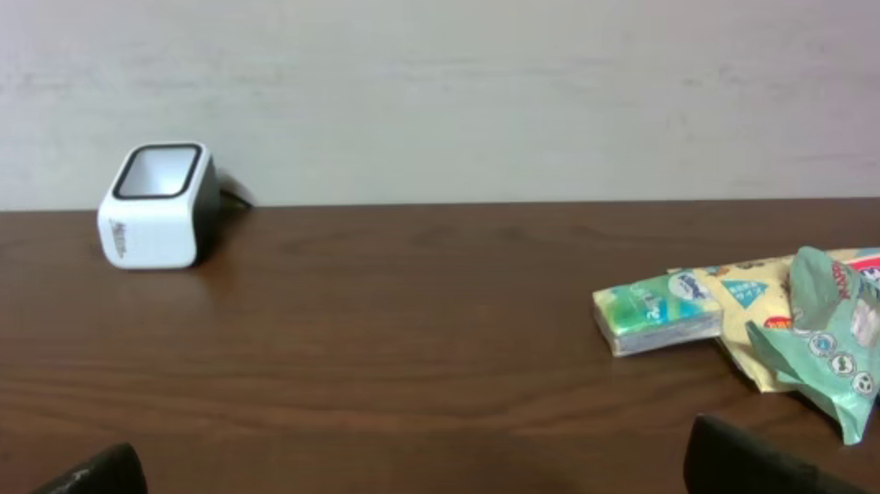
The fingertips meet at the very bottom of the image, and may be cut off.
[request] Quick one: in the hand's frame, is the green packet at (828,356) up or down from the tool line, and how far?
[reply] down: 10.1cm
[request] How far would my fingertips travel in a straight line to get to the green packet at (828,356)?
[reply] 34.1cm
